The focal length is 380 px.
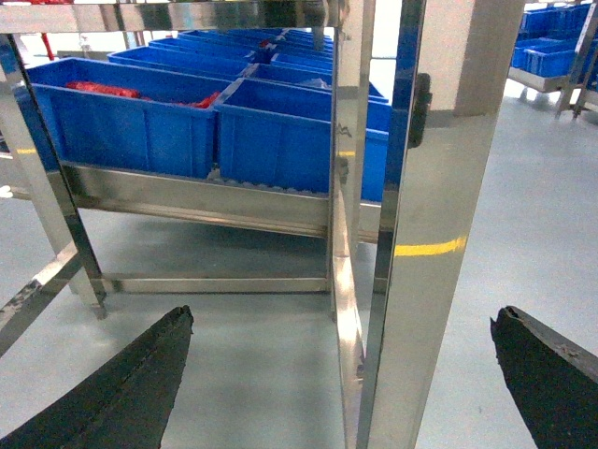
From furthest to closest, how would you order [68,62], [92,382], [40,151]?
[68,62]
[40,151]
[92,382]

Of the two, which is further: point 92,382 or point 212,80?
point 212,80

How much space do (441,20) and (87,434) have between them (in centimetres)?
16.8

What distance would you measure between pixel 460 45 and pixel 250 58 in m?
1.676

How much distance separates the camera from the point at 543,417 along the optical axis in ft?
0.265

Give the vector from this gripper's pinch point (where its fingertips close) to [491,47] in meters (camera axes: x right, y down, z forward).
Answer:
(0.067, -0.099, 0.051)

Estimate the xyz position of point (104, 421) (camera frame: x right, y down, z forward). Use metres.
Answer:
(-0.037, 0.035, 0.068)

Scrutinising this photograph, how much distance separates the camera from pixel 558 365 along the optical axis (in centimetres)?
7.5

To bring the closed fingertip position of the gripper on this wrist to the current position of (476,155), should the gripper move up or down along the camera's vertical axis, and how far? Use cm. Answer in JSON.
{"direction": "up", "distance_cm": 5.9}

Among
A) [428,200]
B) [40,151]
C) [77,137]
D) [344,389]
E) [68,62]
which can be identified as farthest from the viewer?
[68,62]

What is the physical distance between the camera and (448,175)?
18.0cm

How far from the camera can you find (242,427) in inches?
26.72

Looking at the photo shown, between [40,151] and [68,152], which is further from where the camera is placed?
[68,152]

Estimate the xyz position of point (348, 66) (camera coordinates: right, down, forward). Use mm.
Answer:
(71, -274, 618)

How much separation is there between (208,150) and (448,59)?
0.768 m

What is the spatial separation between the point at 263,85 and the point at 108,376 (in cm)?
111.2

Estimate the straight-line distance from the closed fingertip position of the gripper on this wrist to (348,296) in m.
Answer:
0.610

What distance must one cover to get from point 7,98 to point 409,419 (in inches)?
30.50

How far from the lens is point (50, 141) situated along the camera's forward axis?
28.02 inches

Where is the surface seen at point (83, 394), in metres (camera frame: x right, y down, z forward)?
(-0.042, 0.031, 0.070)

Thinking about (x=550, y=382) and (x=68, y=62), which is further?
(x=68, y=62)

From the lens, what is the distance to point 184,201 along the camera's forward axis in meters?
0.869

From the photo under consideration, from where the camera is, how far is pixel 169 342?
0.294 ft

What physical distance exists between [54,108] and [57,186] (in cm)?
19.4

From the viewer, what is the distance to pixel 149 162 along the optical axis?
2.814ft

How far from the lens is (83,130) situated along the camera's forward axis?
0.823 meters

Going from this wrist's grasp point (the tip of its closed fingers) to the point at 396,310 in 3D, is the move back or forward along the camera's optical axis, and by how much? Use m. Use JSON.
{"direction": "forward", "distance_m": 0.120}
